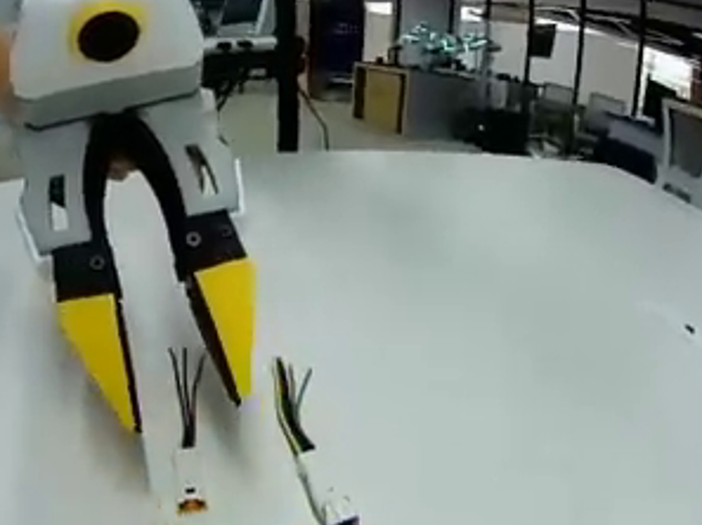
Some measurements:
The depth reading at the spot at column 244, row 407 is 0.204 metres.
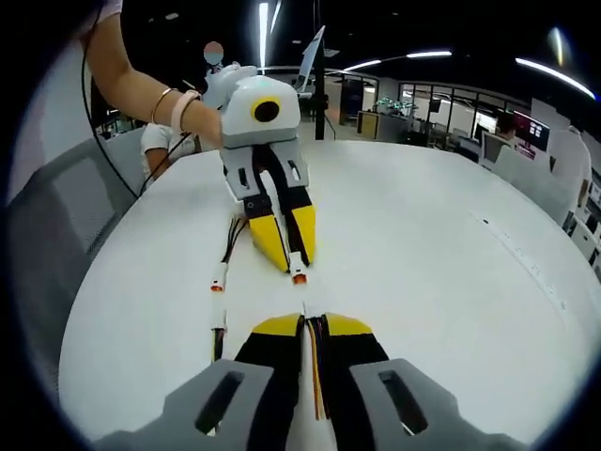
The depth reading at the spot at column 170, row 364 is 0.084 metres.
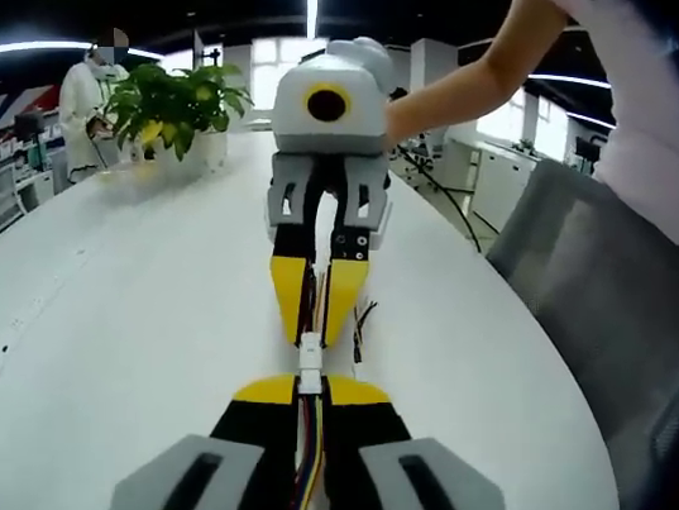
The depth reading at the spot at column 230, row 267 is 0.275 metres.
